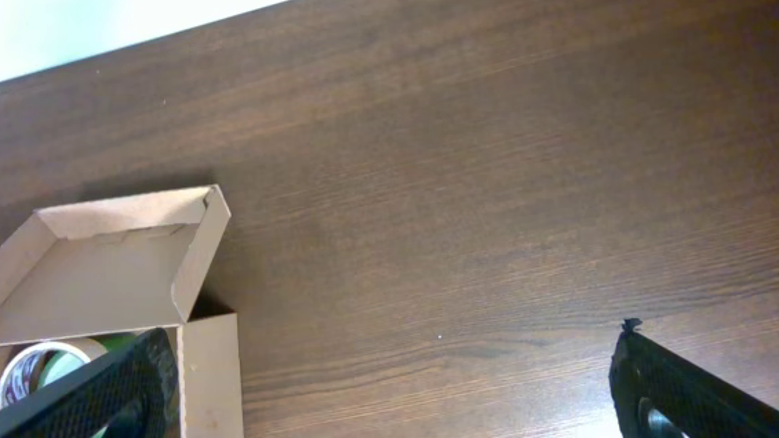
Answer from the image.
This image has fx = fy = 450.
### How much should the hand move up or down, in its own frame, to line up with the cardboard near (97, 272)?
Down by 7.1 inches.

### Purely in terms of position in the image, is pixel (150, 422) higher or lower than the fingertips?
Lower.

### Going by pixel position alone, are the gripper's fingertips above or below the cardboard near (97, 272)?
Below.

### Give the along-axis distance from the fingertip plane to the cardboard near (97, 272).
11.1 inches.

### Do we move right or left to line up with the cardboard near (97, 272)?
Left.

